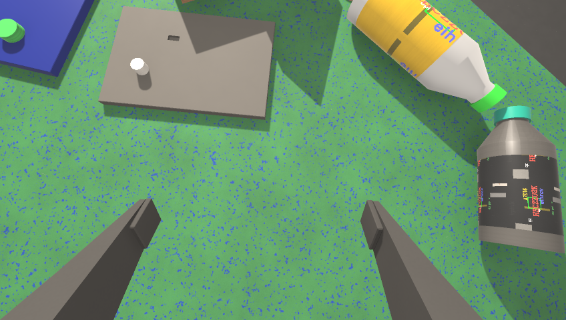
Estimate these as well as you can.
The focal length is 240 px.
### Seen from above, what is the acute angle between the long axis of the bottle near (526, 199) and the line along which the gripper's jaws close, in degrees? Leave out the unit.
82

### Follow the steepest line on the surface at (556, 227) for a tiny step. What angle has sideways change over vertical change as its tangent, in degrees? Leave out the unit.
79

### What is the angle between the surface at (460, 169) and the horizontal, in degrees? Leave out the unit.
0

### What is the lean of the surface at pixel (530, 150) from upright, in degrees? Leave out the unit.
68

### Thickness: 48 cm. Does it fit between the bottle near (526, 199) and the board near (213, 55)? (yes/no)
no

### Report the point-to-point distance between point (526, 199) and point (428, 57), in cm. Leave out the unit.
16

